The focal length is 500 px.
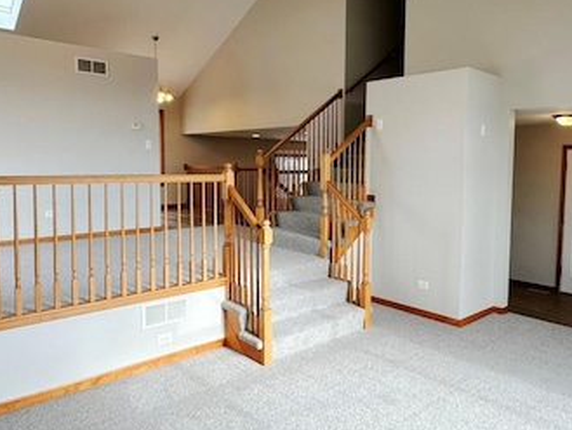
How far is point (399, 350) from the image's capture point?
4268 millimetres

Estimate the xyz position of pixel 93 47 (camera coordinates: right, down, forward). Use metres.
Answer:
(-2.81, -2.47, 7.54)

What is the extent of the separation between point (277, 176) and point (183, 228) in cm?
152

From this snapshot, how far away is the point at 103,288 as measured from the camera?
4.25 metres

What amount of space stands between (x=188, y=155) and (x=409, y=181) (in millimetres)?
6575

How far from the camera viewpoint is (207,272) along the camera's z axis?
461cm

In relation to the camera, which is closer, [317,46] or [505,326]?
[505,326]

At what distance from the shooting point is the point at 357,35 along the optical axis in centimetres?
710

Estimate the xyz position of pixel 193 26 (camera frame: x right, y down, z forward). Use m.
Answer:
(-1.55, -3.22, 8.58)

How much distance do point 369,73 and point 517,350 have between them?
178 inches

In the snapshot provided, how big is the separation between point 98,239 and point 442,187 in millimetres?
4501

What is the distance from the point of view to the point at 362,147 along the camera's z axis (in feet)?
19.1

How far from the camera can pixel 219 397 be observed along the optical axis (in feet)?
11.4

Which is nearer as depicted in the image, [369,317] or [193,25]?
[369,317]

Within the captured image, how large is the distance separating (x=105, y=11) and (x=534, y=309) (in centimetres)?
719

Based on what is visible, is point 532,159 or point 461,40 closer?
point 461,40

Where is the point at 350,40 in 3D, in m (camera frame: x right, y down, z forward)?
(0.94, -2.50, 7.01)

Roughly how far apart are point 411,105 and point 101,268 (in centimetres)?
350

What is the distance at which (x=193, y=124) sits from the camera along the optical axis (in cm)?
1024

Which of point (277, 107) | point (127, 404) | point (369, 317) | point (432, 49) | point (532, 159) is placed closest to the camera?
point (127, 404)

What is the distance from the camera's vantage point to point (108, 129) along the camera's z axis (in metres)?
7.14

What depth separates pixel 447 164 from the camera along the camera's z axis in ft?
15.9

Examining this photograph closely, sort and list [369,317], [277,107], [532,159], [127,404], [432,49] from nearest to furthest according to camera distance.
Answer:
[127,404], [369,317], [432,49], [532,159], [277,107]
